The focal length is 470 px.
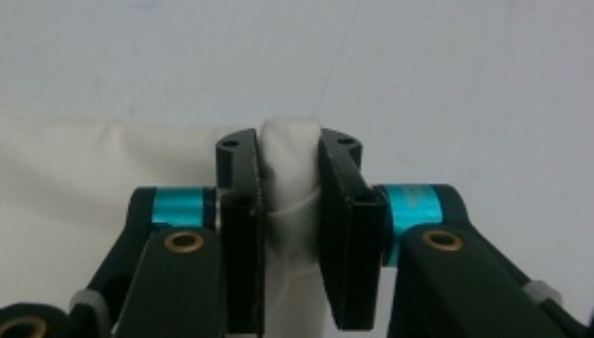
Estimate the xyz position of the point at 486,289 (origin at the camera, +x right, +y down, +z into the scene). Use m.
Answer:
(0.025, 0.016, 0.065)

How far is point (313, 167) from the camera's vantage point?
0.349 feet

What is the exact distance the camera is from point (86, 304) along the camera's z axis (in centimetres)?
6.1

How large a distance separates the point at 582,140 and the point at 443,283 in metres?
0.141

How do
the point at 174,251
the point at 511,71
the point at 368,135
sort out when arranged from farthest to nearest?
1. the point at 511,71
2. the point at 368,135
3. the point at 174,251

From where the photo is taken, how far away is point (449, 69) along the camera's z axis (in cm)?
19.2

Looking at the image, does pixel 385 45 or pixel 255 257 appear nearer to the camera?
pixel 255 257

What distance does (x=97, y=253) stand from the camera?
0.438 ft

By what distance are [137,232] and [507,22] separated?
0.190 meters

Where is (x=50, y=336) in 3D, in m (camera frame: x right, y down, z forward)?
(-0.030, 0.020, 0.052)

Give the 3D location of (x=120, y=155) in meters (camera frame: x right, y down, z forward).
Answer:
(-0.060, -0.005, 0.152)

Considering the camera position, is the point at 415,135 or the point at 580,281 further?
the point at 415,135

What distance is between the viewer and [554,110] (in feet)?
0.605

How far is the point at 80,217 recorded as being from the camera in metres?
0.137

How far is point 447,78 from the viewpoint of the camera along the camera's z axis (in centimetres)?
19.0

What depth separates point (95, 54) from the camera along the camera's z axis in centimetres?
18.0

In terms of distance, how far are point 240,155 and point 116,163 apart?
2.76 inches

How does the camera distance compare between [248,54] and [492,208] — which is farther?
[248,54]

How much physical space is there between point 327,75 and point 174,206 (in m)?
0.114

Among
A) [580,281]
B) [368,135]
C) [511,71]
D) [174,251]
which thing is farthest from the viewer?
[511,71]

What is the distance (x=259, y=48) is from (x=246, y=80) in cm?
1.9

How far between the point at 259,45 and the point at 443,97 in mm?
74

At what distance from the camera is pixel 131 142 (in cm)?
15.6
